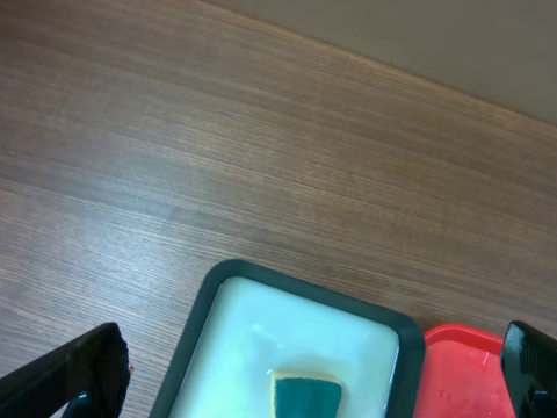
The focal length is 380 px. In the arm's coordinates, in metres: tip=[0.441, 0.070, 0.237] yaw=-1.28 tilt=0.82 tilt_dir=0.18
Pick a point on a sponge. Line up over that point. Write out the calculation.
Sponge: pixel (308, 394)
Where the gripper would land: (278, 346)
Offset right in the image: about 0.023 m
Offset up in the image: about -0.034 m
Image right, in the arm's axes = (cos(yaw), sin(yaw)) = (cos(-1.28), sin(-1.28)) = (0.287, -0.958)
Image up, in the arm's axes = (-sin(yaw), cos(yaw)) = (0.958, 0.287)
Move = offset right * image right + offset up * image up = 0.023 * (0.287, -0.958) + (-0.034) * (0.958, 0.287) = (-0.026, -0.032) m
Target = tip + move = (0.441, 0.070) + (-0.026, -0.032) = (0.415, 0.038) m
Length of the move = sqrt((-0.026)^2 + (-0.032)^2) = 0.041 m
Lined up to begin with (within 0.02 m)? 0.041 >= 0.02, so no
